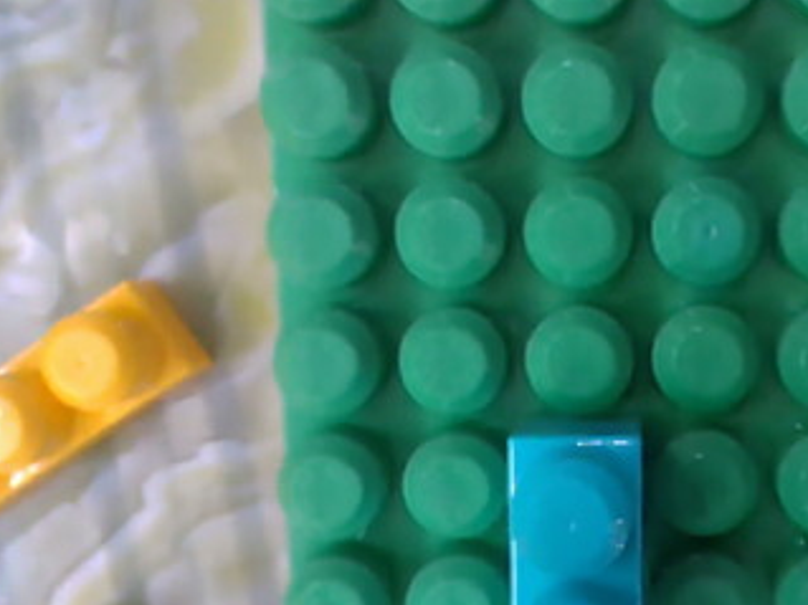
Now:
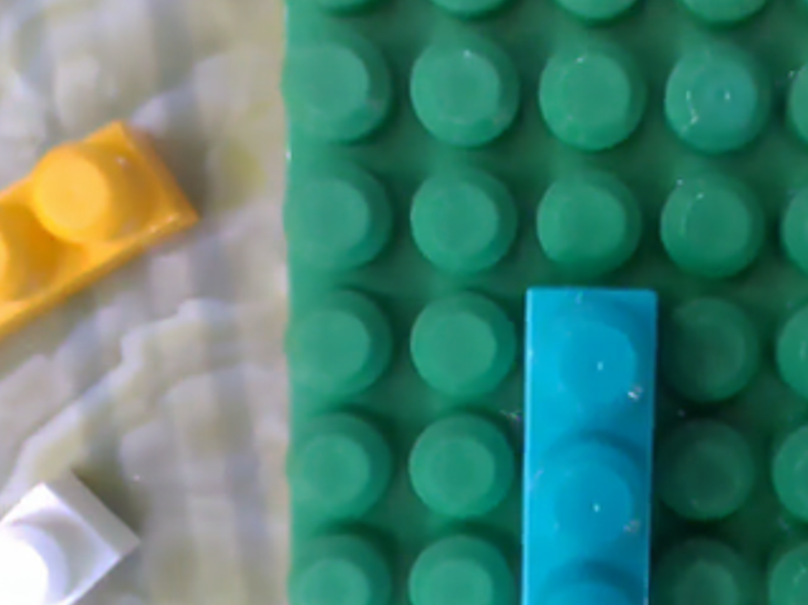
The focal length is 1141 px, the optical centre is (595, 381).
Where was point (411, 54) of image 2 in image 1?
[396, 198]
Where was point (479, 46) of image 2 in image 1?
[464, 191]
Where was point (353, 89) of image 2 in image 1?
[337, 240]
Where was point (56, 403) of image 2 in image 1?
[85, 549]
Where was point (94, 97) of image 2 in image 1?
[106, 250]
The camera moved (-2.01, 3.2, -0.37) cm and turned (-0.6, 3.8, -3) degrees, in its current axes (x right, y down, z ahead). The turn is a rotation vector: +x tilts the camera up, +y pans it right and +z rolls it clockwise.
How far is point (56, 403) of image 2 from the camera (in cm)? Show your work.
Same point in image 1: (85, 549)
Lens distortion: small
Without the rotation = (85, 549) rotated by (0.6, -3.8, 3) degrees = (-16, 512)
Parallax in y = 512 - 403 = 109 px
Pixels from centre = 512 - 381 = 131 px
Depth = (focal length · move down - pixels from centre · move ahead) / parallax = (1141 · 3.2 - 131 · (-0.37)) / 109 = (3651.2 - (-48.47)) / 109 = 3699.67 / 109 = 33.9 cm
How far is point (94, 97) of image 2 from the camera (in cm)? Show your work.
Same point in image 1: (106, 250)
Lens distortion: small
Without the rotation = (106, 250) rotated by (0.6, -3.8, 3) degrees = (21, 205)
Parallax in y = 205 - 97 = 108 px
Pixels from centre = 205 - 381 = -176 px
Depth = (focal length · move down - pixels from centre · move ahead) / parallax = (1141 · 3.2 - (-176) · (-0.37)) / 108 = (3651.2 - 65.12) / 108 = 3586.08 / 108 = 33.2 cm
